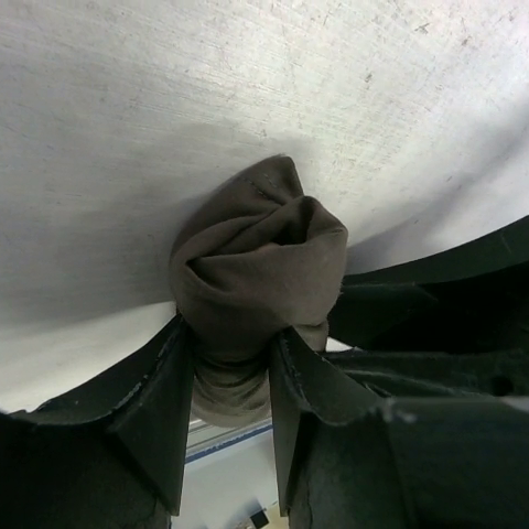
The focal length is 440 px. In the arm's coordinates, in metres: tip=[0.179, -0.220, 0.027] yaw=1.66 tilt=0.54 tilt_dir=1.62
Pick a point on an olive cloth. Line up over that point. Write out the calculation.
Olive cloth: at (258, 258)
Where the gripper would land: (233, 319)
Offset right in the picture ≈ 0.007 m
Offset up in the picture ≈ 0.035 m
Picture right, in the arm's axes = (cos(yaw), sin(yaw)) = (cos(1.66), sin(1.66)) = (-0.089, 0.996)
Picture up, in the arm's axes = (-sin(yaw), cos(yaw)) = (-0.996, -0.089)
Move = offset right · picture right + offset up · picture up = 0.007 · (-0.089, 0.996) + 0.035 · (-0.996, -0.089) = (-0.035, 0.004) m
Target = tip + move = (0.179, -0.220) + (-0.035, 0.004) = (0.144, -0.216) m
Length of the move = √((-0.035)² + 0.004²) = 0.035 m
Lined up before the move (within 0.02 m)? 0.035 ≥ 0.02, so no
